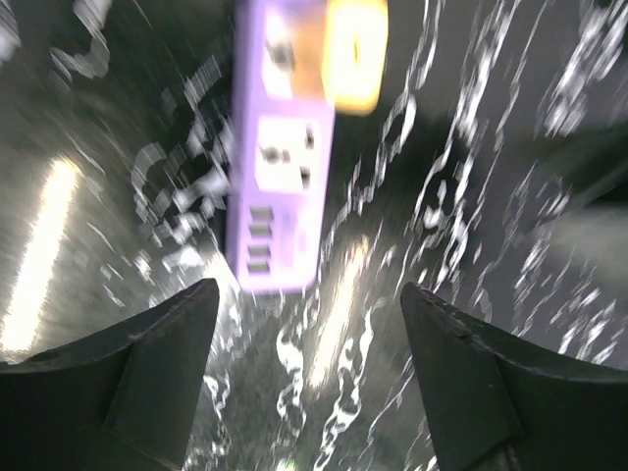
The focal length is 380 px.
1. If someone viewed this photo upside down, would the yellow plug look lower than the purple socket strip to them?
yes
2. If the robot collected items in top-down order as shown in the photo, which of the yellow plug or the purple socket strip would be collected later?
the purple socket strip
